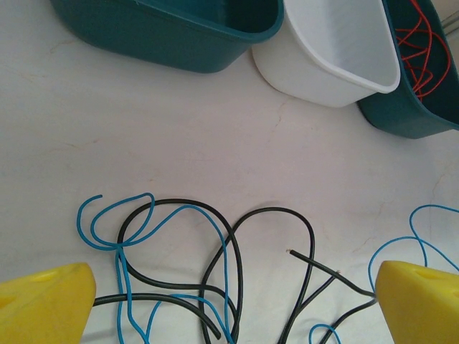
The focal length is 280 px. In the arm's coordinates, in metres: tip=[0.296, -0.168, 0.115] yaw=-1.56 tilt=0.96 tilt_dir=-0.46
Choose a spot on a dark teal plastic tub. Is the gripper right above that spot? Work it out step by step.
Dark teal plastic tub: at (199, 36)
Going straight down, the gripper lands at: (149, 278)
Error right in the image ≈ 0.003 m
Error up in the image ≈ 0.145 m
Image right, in the arm's axes = (cos(yaw), sin(yaw)) = (cos(-1.56), sin(-1.56)) = (0.011, -1.000)
Image up, in the arm's axes = (-sin(yaw), cos(yaw)) = (1.000, 0.011)
Move = error right * image right + error up * image up = 0.003 * (0.011, -1.000) + 0.145 * (1.000, 0.011) = (0.145, -0.001) m
Goal = tip + move = (0.296, -0.168) + (0.145, -0.001) = (0.441, -0.169) m
Distance to move = sqrt(0.145^2 + (-0.001)^2) = 0.145 m
Lined up (within 0.02 m)? 0.145 >= 0.02, so no
